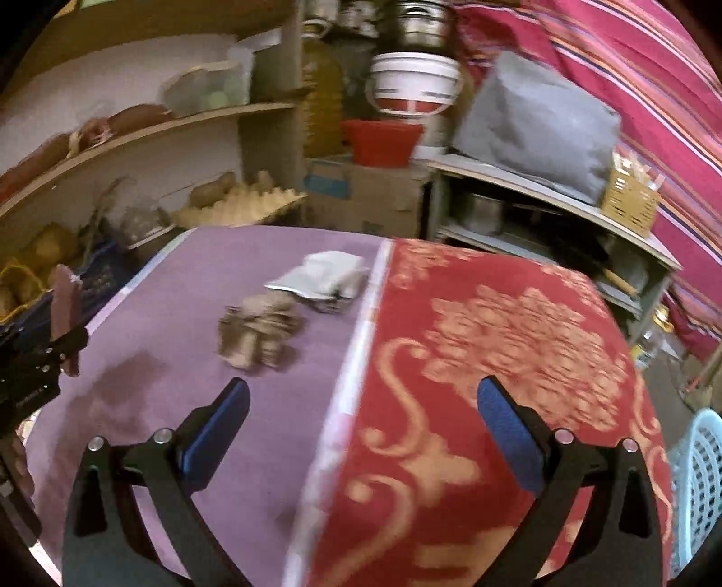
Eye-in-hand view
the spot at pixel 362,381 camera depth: 21.5 cm
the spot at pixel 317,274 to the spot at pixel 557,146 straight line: 69.2 cm
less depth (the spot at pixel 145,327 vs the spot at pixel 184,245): the spot at pixel 145,327
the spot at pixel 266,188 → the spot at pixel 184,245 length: 38.6 cm
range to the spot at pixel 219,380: 20.6 cm
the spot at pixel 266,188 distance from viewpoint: 70.8 cm
